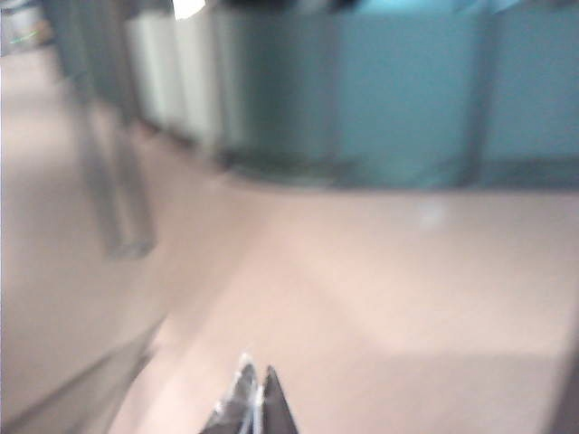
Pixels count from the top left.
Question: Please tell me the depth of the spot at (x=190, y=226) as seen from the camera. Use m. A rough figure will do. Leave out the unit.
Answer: 2.3

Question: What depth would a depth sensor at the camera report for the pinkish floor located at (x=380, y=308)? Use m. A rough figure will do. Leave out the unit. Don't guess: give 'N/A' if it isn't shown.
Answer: 1.6

